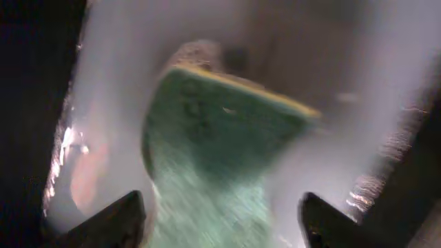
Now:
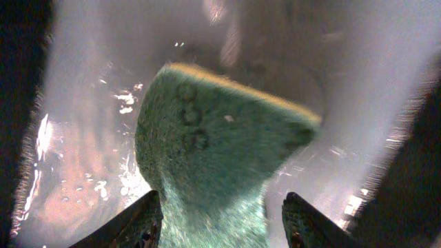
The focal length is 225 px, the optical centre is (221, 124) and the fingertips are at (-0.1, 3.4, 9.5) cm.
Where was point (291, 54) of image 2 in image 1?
[295, 48]
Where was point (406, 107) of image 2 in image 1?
[407, 109]
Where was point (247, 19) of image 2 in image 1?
[253, 15]
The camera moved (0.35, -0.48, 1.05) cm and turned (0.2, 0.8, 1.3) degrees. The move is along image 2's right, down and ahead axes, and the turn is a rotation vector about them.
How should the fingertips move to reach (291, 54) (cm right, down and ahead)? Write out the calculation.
Match in image 1: (295, 48)
Lens distortion: small
Without the rotation = (295, 48) rotated by (-0.2, -0.8, -1.3) degrees = (290, 48)
Shift in y = 48 - 54 = -6 px, too small to triangulate
Depth ≈ 10.2 cm
Right of the camera = (x - centre x) · depth / focal length = (291 - 221) · 10.2 / 225 = 3.2 cm
Down from the camera = (y - centre y) · depth / focal length = (54 - 124) · 10.2 / 225 = -3.2 cm
Offset = (right, down, depth) - fingertips = (3.2, -3.2, 10.2) - (-0.1, 3.4, 9.5) = (3.3, -6.6, 0.7) cm
If I closed now, would that point be between the fingertips? no
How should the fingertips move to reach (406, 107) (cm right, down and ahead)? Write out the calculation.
Match in image 1: (407, 109)
Lens distortion: small
Without the rotation = (407, 109) rotated by (-0.2, -0.8, -1.3) degrees = (401, 106)
Shift in x = 401 - 406 = -5 px, too small to triangulate
Depth ≈ 10.9 cm
Right of the camera = (x - centre x) · depth / focal length = (406 - 221) · 10.9 / 225 = 9.0 cm
Down from the camera = (y - centre y) · depth / focal length = (107 - 124) · 10.9 / 225 = -0.8 cm
Offset = (right, down, depth) - fingertips = (9.0, -0.8, 10.9) - (-0.1, 3.4, 9.5) = (9.1, -4.2, 1.4) cm
If I closed now, would that point be between the fingertips? no
